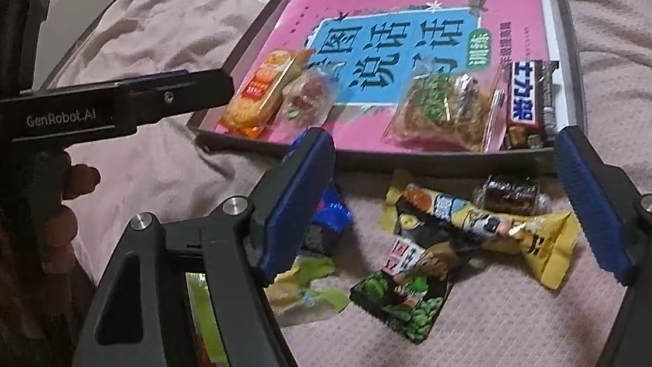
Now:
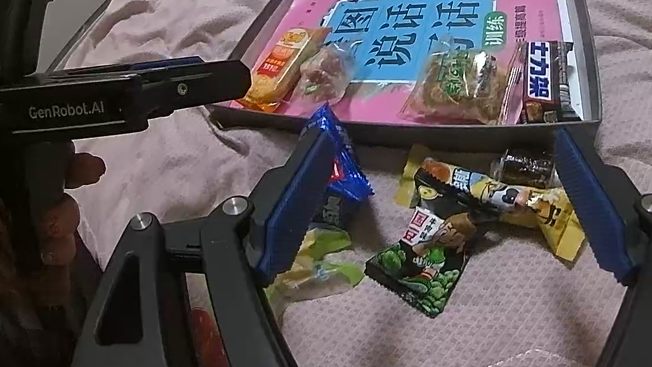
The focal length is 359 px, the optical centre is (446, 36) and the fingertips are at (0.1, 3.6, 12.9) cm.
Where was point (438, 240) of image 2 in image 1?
[419, 269]
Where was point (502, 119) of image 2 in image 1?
[485, 144]
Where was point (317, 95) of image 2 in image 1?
[300, 120]
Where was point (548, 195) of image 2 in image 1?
[531, 224]
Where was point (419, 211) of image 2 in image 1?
[399, 241]
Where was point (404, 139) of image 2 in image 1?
[386, 164]
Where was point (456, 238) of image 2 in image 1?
[439, 267]
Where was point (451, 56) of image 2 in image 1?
[432, 80]
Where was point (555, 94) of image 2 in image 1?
[539, 117]
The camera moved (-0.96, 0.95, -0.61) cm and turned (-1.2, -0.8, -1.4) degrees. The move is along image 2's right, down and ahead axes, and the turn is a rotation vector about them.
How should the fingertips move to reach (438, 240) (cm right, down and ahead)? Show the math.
In image 1: (419, 269)
Lens distortion: too large to triangulate
Depth ≈ 15.7 cm
Right of the camera ≈ -0.4 cm
Down from the camera ≈ 10.1 cm
From the fingertips = (right, down, depth) - fingertips = (-0.4, 10.1, 15.7) - (0.1, 3.6, 12.9) = (-0.5, 6.5, 2.8) cm
Is that point where the fingertips would close? no
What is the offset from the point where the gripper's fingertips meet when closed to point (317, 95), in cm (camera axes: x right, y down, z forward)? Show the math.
In image 1: (300, 120)
Lens distortion: too large to triangulate
Depth ≈ 23.9 cm
Right of the camera ≈ -9.1 cm
Down from the camera ≈ 4.1 cm
From the fingertips = (right, down, depth) - fingertips = (-9.1, 4.1, 23.9) - (0.1, 3.6, 12.9) = (-9.2, 0.5, 11.0) cm
Is that point where the fingertips would close? no
